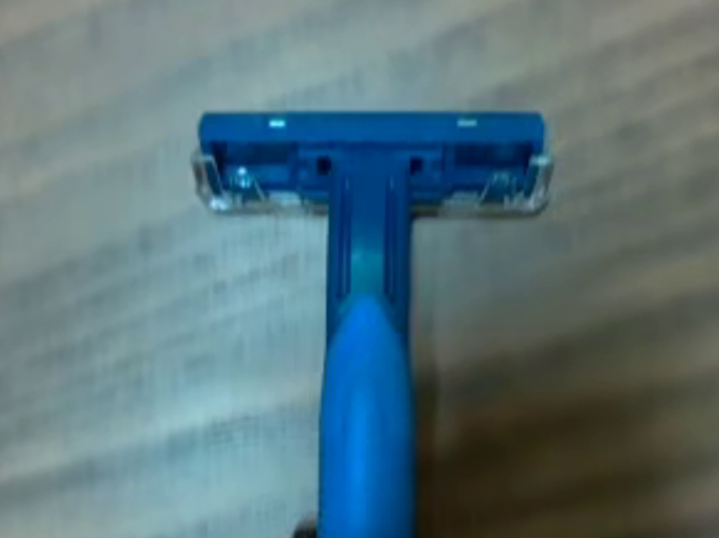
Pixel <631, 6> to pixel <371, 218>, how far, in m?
0.046 m.
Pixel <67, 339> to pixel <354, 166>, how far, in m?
0.044 m.
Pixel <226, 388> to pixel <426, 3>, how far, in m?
0.057 m.
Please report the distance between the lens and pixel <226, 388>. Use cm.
10.2 cm.
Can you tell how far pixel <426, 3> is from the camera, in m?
0.107 m.
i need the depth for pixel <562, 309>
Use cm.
10.2 cm.
